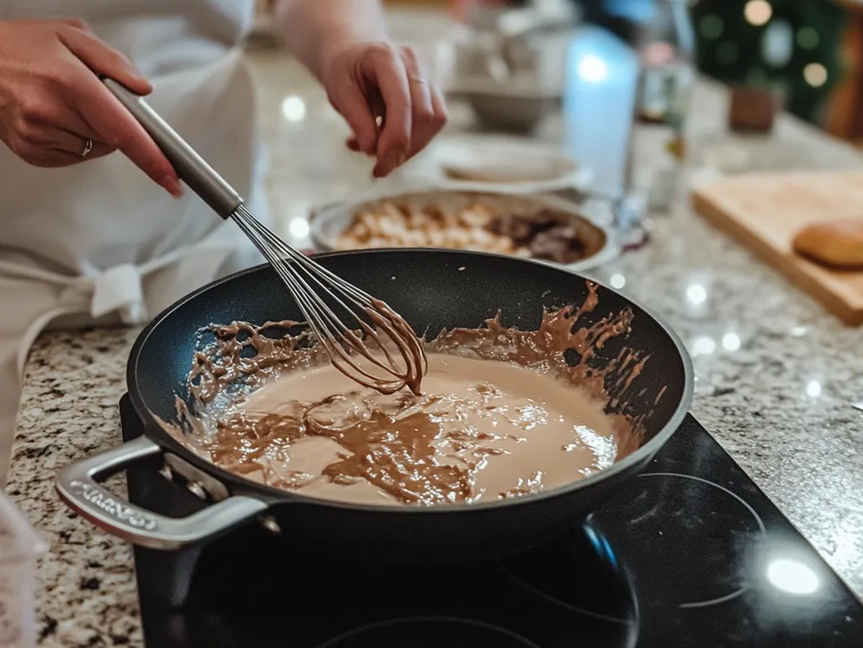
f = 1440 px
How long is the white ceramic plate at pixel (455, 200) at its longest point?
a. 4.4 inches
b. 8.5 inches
b

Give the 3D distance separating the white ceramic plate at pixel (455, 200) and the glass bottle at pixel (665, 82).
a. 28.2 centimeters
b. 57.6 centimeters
a

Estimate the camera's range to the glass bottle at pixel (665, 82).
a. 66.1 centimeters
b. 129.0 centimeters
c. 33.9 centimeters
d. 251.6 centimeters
b

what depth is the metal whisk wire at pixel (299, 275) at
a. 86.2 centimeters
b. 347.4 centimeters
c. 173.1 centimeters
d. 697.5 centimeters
a

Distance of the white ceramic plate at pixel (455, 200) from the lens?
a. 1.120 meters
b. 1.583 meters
a

